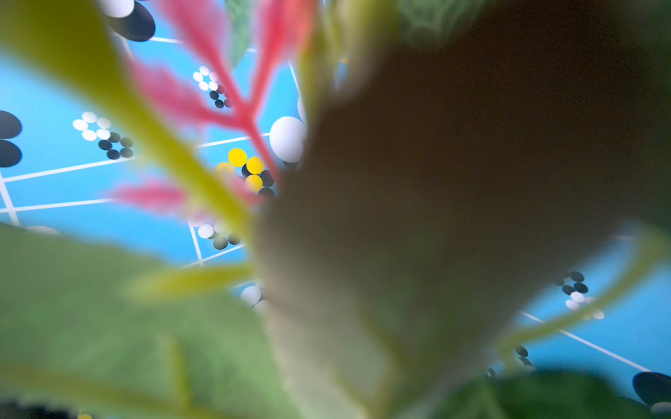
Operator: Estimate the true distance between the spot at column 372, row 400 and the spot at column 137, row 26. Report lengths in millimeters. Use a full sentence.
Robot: Measured point to point, the spot at column 372, row 400 and the spot at column 137, row 26 are 456mm apart.
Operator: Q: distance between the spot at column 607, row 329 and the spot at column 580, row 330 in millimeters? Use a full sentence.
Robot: The spot at column 580, row 330 lies at a distance from the spot at column 607, row 329 of about 28mm.
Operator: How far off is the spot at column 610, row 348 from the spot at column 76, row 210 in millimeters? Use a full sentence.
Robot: A straight line from the spot at column 76, row 210 to the spot at column 610, row 348 would be 709mm long.
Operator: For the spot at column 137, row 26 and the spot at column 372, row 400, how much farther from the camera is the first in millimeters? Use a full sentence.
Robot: From the viewpoint, the spot at column 137, row 26 is farther than the spot at column 372, row 400 by approximately 243mm.
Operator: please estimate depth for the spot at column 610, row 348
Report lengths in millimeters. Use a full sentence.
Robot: In camera coordinates, the spot at column 610, row 348 has a depth of 312mm.
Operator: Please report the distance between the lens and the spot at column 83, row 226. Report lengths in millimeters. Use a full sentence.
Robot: From where the picture was taken, the spot at column 83, row 226 is about 296mm away.
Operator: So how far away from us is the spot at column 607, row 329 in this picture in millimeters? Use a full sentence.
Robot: The range from the camera to the spot at column 607, row 329 is 310mm.
